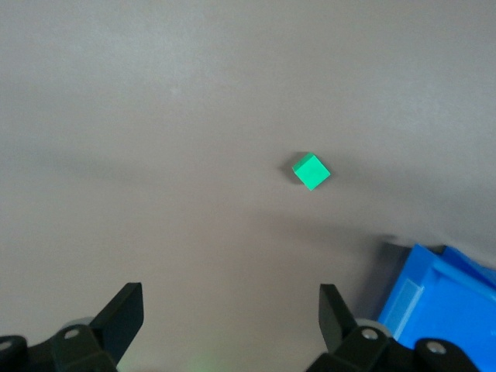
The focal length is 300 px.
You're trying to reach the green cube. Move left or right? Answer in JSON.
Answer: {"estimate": "right"}
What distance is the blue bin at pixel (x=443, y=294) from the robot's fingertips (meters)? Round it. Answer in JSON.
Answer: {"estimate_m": 0.42}
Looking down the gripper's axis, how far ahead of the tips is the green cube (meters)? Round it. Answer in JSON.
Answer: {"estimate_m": 0.23}
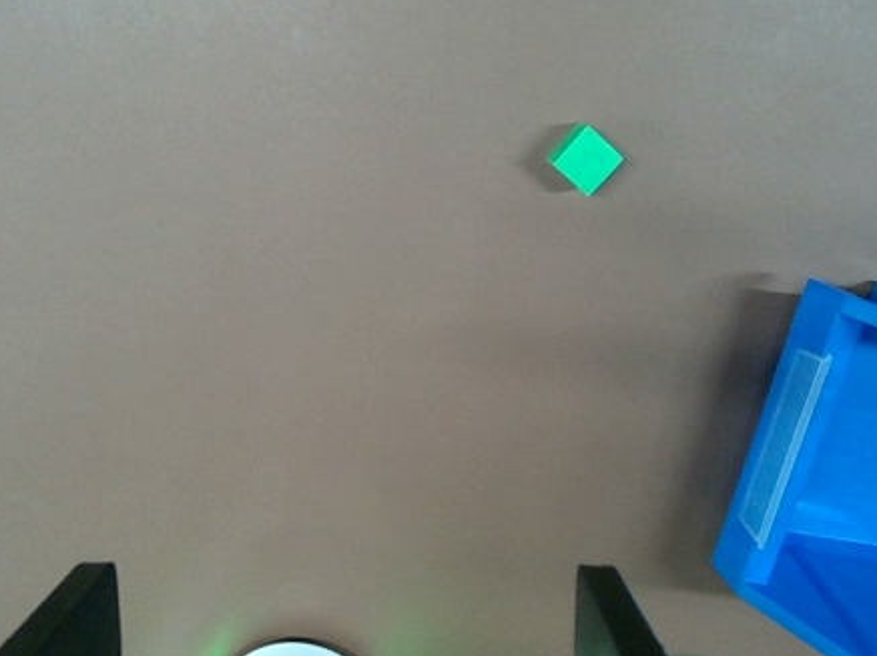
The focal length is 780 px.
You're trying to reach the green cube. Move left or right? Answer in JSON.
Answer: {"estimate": "right"}
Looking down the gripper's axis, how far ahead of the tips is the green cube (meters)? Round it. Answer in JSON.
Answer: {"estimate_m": 0.38}
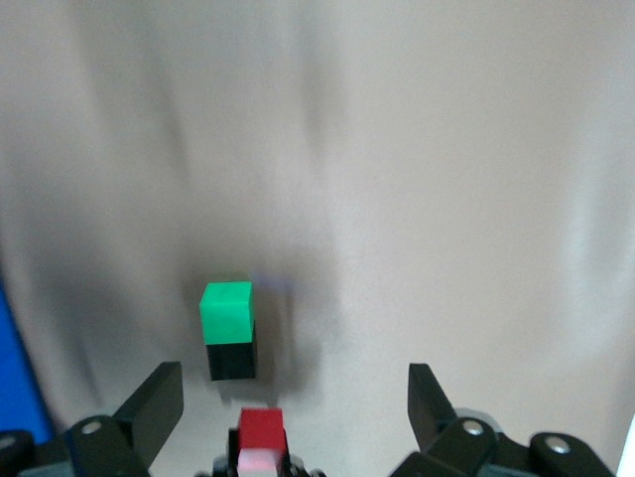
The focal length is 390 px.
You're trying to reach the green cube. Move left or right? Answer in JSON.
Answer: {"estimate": "left"}
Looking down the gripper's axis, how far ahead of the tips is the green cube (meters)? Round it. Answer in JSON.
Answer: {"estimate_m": 0.09}
